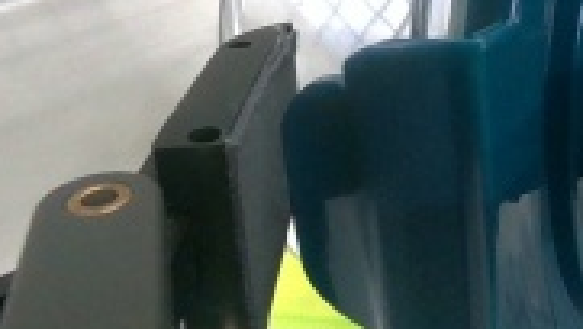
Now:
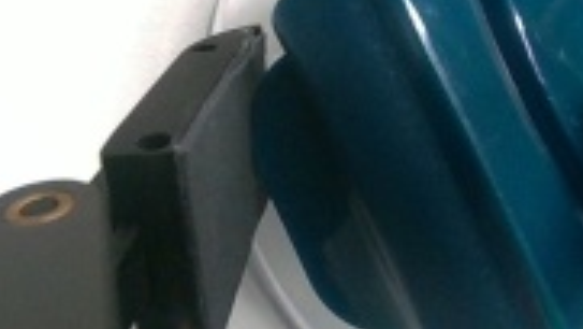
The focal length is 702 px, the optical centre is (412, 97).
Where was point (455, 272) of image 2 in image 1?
moved
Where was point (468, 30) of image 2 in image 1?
moved
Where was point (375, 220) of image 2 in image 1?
on the gripper
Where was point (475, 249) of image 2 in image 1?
moved
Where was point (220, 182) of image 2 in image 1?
on the gripper
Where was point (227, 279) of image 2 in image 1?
on the gripper
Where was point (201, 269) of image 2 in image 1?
on the gripper
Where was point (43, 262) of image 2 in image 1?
on the gripper
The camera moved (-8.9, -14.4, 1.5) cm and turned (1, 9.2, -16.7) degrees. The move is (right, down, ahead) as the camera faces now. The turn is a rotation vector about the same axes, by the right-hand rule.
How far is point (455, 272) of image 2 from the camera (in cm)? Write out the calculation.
Same point in image 1: it moved, so can't triangulate
Depth ≈ 7.5 cm
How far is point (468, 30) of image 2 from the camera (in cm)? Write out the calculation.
Same point in image 1: it moved, so can't triangulate
Depth ≈ 8.3 cm
